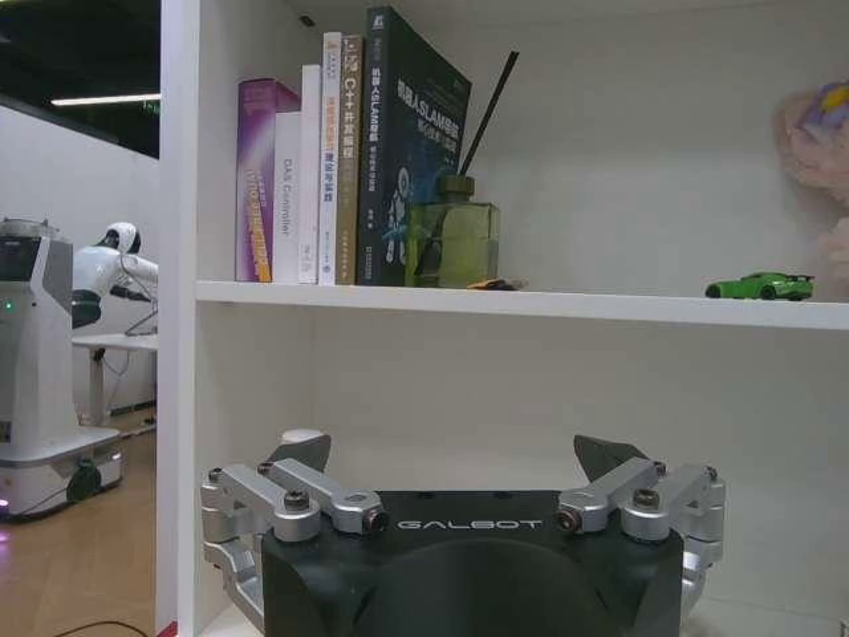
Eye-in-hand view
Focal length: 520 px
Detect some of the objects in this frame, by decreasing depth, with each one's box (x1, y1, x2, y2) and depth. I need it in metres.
1. white table: [72, 333, 158, 426], 3.090 m
2. white robot: [72, 222, 158, 329], 2.736 m
3. white robot: [0, 219, 130, 518], 2.338 m
4. green glass bottle: [406, 175, 500, 288], 0.535 m
5. black book: [357, 7, 471, 285], 0.535 m
6. purple book: [235, 78, 300, 283], 0.522 m
7. pink plush toy: [776, 82, 849, 280], 0.518 m
8. white book: [272, 111, 301, 284], 0.515 m
9. white book: [297, 65, 322, 284], 0.504 m
10. white book: [318, 32, 342, 285], 0.491 m
11. brown book: [336, 36, 363, 285], 0.487 m
12. green toy car: [706, 272, 815, 301], 0.420 m

